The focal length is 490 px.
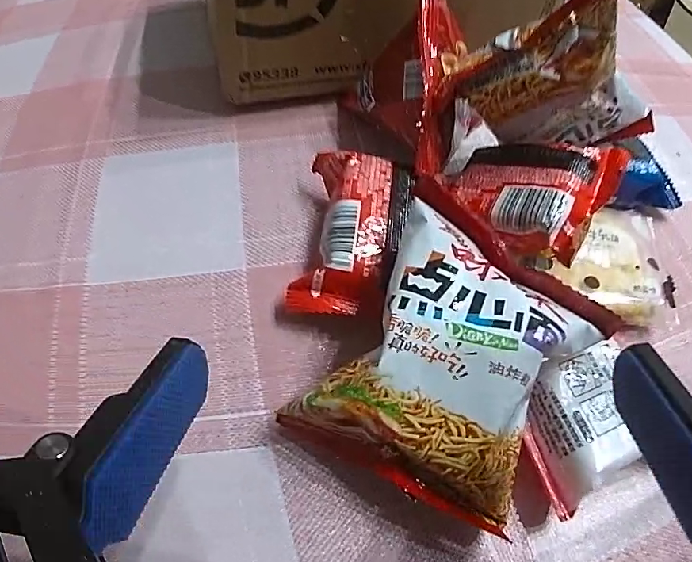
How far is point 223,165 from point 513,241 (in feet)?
0.529

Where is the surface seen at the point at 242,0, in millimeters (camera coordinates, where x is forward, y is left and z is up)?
(221, 58, 143)

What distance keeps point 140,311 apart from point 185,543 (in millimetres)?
105

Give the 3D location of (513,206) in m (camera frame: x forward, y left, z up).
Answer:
(0.193, -0.069, 0.030)

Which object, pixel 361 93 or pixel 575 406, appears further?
pixel 361 93

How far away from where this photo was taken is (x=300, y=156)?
0.270m

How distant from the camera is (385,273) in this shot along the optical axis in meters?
0.200

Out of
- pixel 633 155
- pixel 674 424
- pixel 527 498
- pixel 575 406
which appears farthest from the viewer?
pixel 633 155

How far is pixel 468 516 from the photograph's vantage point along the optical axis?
6.07 inches

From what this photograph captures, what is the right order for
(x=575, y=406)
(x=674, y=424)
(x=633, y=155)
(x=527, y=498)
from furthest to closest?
(x=633, y=155) → (x=527, y=498) → (x=575, y=406) → (x=674, y=424)

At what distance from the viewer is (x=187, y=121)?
0.919 ft

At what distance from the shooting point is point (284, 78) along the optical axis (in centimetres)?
27.0

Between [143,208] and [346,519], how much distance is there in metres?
0.181

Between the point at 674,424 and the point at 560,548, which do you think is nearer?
the point at 674,424

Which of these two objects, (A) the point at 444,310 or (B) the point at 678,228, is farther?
(B) the point at 678,228

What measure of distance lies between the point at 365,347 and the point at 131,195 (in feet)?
0.492

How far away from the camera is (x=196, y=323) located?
0.700 feet

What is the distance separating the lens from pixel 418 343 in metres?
0.162

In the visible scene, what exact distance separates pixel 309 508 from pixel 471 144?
174 millimetres

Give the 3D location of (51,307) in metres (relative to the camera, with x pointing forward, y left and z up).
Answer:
(0.210, 0.146, -0.018)

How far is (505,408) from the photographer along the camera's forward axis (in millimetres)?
151

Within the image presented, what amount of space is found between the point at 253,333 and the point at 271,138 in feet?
0.402

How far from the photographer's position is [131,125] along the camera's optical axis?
27.6 centimetres
